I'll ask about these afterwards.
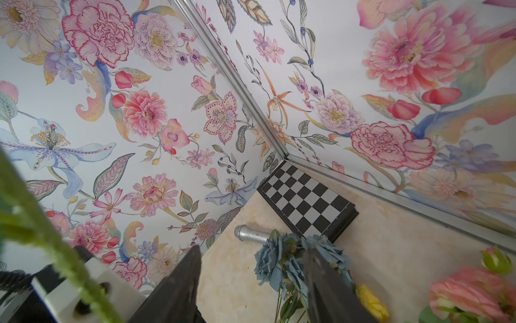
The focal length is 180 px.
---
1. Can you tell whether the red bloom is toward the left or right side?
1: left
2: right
2: right
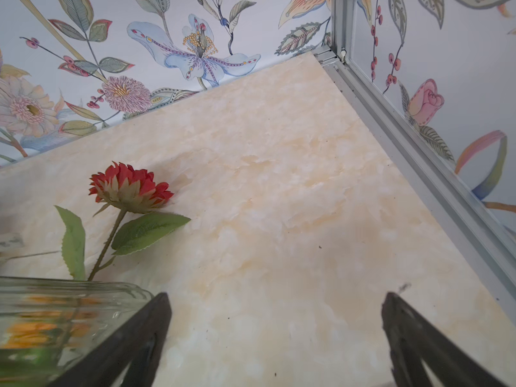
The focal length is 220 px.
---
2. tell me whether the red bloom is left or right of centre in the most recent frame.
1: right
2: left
2: left
